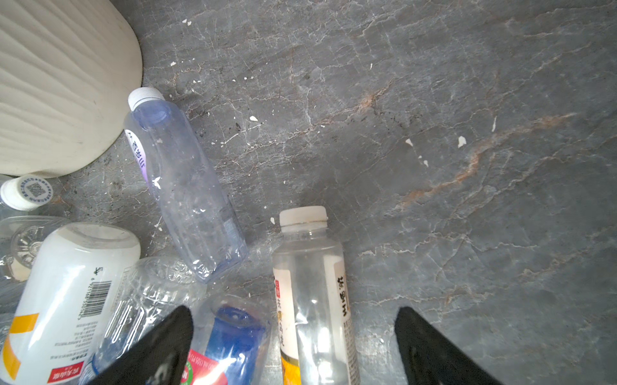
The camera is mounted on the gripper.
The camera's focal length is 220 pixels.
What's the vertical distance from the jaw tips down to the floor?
The fingertips are 114mm off the floor.
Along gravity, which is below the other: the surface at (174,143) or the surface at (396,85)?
The one that's lower is the surface at (396,85).
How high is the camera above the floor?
The camera is 214mm above the floor.
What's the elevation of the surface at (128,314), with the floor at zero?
Relative to the floor, the height of the surface at (128,314) is 57mm.
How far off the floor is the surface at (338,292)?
Measured up from the floor, the surface at (338,292) is at 46mm.
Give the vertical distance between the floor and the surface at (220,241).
Relative to the floor, the height of the surface at (220,241) is 41mm.
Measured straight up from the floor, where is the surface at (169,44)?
The surface at (169,44) is 0mm above the floor.
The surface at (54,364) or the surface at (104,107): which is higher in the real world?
Of the surface at (54,364) and the surface at (104,107), the surface at (54,364) is higher.
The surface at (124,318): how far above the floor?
The surface at (124,318) is 57mm above the floor.
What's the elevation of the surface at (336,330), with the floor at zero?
Relative to the floor, the height of the surface at (336,330) is 48mm.
